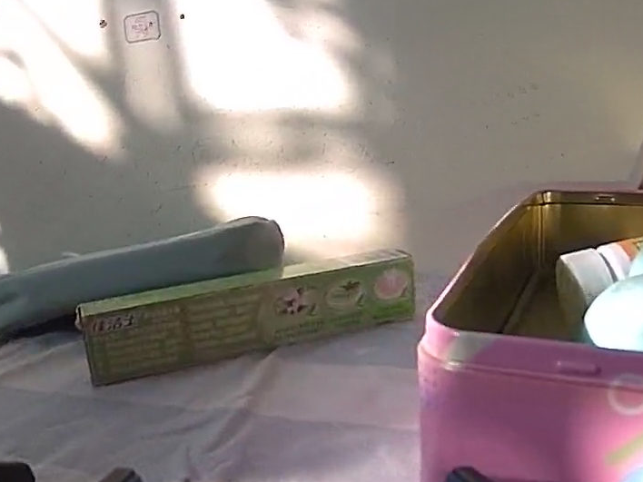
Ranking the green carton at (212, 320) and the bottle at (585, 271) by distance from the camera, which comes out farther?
the green carton
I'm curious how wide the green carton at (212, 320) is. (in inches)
Around 1.7 inches across.
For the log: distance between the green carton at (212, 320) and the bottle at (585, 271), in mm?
That's roughly 200 millimeters.
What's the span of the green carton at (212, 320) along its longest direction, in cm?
About 19.7 centimeters.
